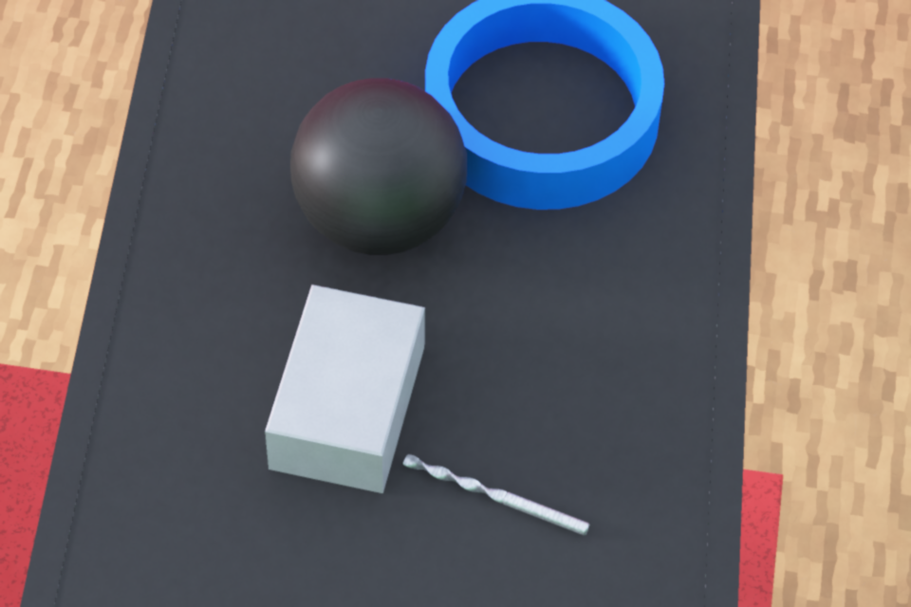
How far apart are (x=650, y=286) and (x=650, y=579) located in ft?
0.409

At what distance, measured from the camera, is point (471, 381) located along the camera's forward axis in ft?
2.965

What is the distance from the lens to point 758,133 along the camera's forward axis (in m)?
2.859

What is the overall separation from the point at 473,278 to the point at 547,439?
0.076 metres

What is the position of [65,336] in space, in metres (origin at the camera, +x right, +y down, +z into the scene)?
(-0.431, 0.036, 2.686)

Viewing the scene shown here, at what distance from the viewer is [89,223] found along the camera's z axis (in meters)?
2.771

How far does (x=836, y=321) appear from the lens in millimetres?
2715

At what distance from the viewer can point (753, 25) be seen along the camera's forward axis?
3.283 ft

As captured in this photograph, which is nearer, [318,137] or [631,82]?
[318,137]

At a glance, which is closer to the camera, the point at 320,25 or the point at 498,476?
the point at 498,476

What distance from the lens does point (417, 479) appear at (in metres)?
0.880

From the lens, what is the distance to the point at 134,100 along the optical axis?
974 millimetres

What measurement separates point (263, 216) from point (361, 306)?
7.8 centimetres

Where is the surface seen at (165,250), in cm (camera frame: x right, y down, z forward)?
(-11.1, -2.0, 93.4)

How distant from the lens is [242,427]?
0.891m

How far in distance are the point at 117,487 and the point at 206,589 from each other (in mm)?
53

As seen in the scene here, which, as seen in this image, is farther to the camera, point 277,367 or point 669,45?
point 669,45

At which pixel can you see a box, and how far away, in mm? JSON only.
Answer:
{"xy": [345, 389], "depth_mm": 868}
